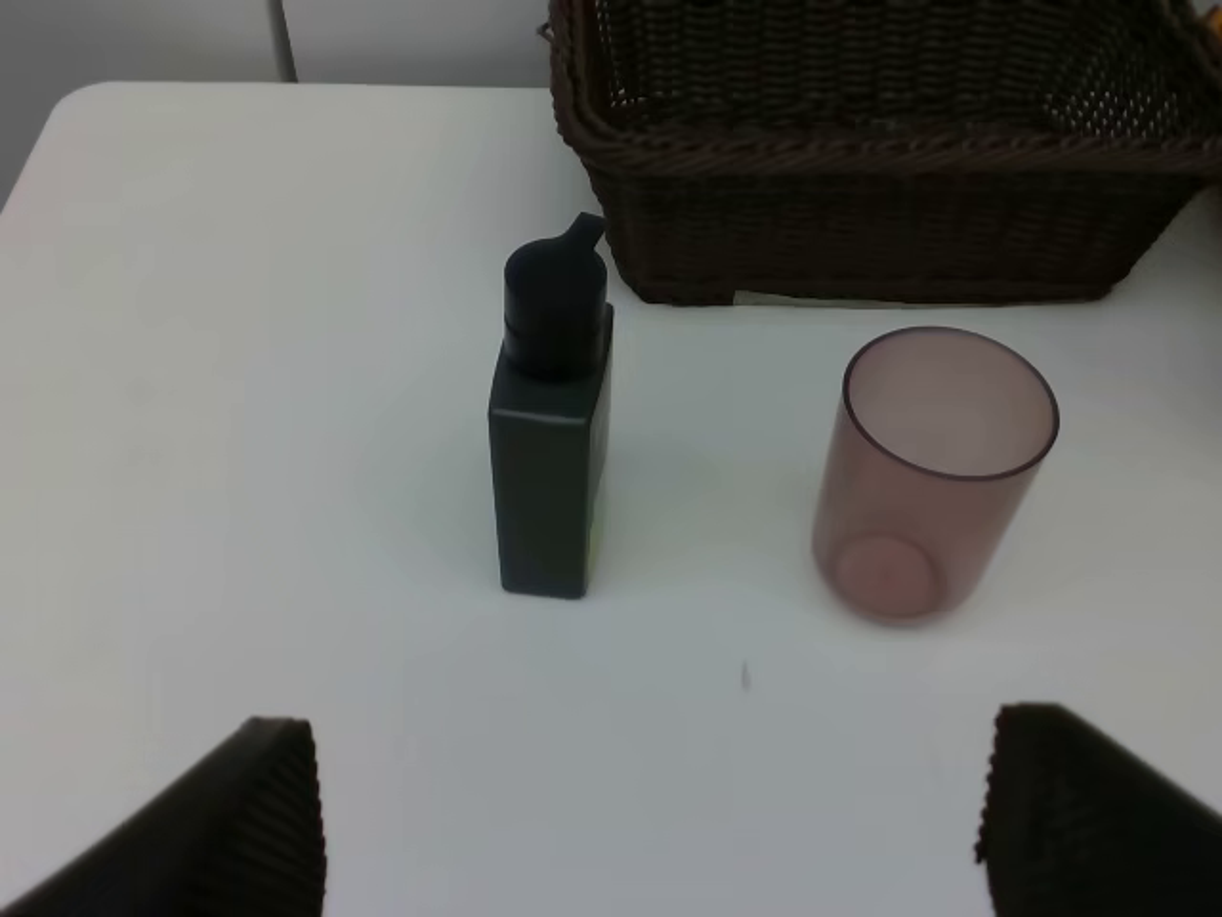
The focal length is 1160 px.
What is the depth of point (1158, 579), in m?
0.453
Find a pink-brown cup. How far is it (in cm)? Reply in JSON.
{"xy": [948, 421], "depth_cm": 41.1}
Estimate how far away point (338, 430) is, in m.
0.495
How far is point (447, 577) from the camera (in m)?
0.447
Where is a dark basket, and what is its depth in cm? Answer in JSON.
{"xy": [913, 151], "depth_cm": 46.2}
